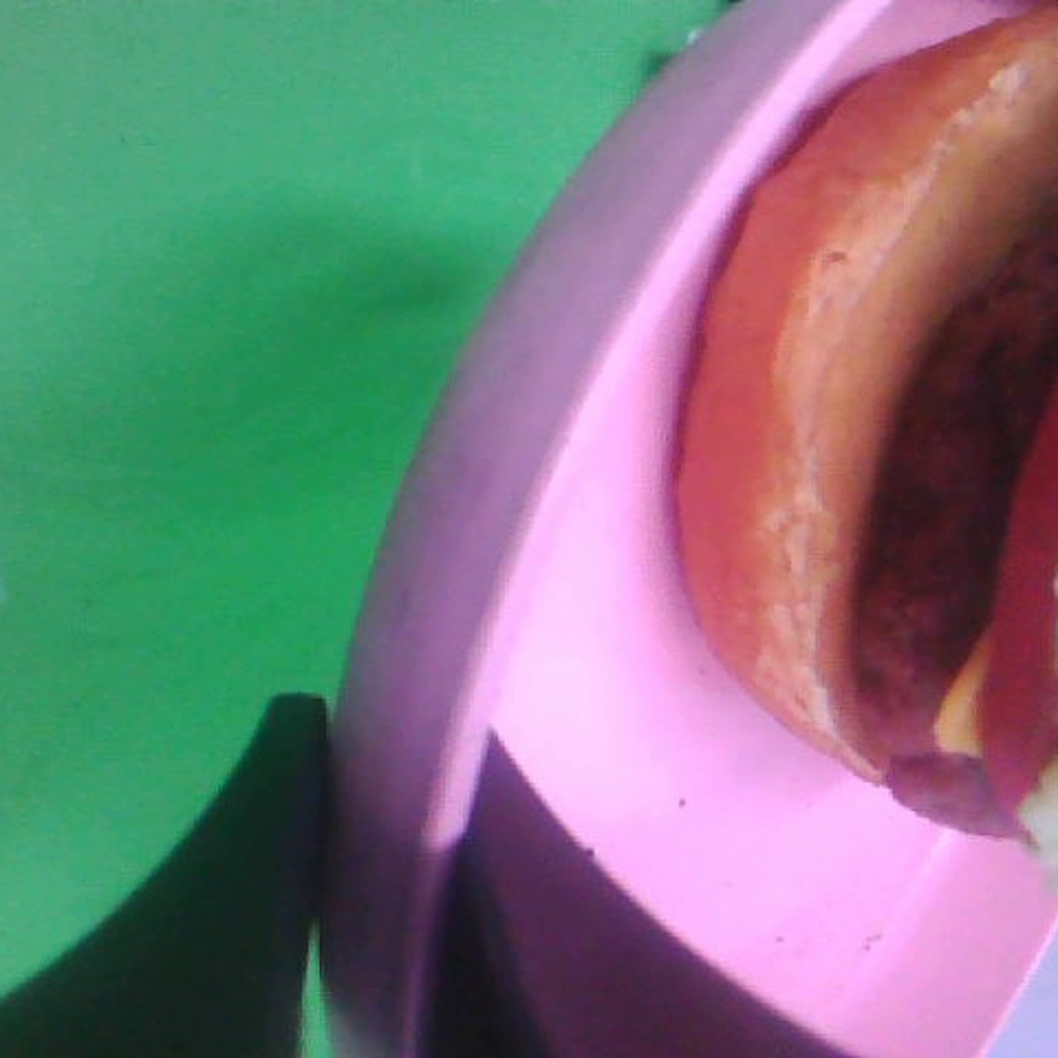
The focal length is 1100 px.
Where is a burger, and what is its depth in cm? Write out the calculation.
Location: (876, 461)
Opposite edges: (875, 71), (875, 781)
Span in the image = 781 - 71 = 710 px
Physical span ≈ 7.9 cm
Depth = focal length × physical span / span in the image = 1100 × 7.9 / 710 = 12.2 cm
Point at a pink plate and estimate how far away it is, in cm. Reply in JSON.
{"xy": [889, 946], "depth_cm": 19.2}
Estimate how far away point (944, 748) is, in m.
0.119
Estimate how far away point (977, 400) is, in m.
0.114
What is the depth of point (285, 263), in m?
0.287
